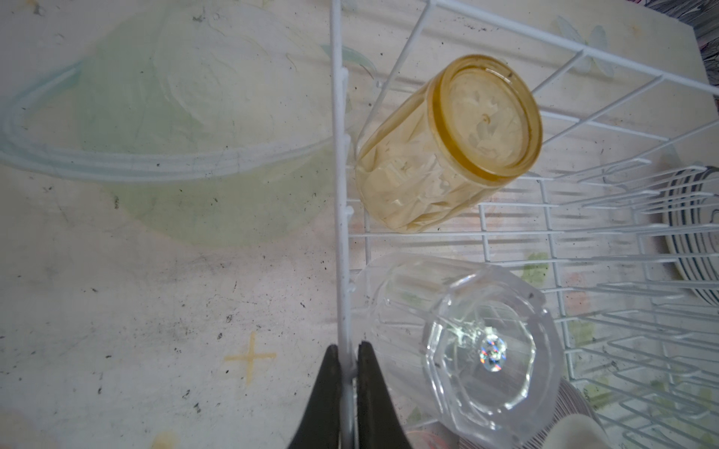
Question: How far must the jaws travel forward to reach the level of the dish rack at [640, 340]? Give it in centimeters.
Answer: 13.8 centimeters

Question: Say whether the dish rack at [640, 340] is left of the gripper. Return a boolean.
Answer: false

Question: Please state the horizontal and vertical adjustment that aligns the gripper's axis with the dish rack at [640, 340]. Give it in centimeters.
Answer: 34.2 centimeters right, 16.7 centimeters down

